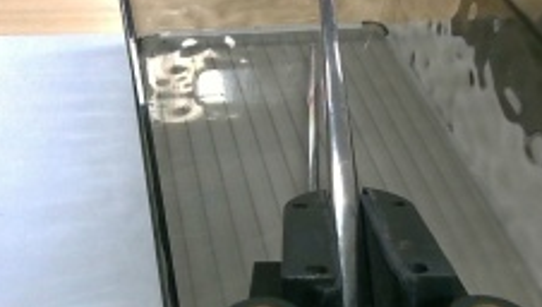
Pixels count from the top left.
| camera range to point (255, 157) | 9.4 inches |
| camera range to point (404, 109) | 10.7 inches |
| camera range to point (449, 253) | 8.3 inches |
| camera range to point (68, 142) | 9.4 inches |
| camera range to point (348, 87) | 11.0 inches |
| camera range to point (466, 272) | 8.1 inches |
| depth to point (380, 154) | 9.8 inches |
| point (449, 253) / point (348, 87) distance | 4.2 inches |
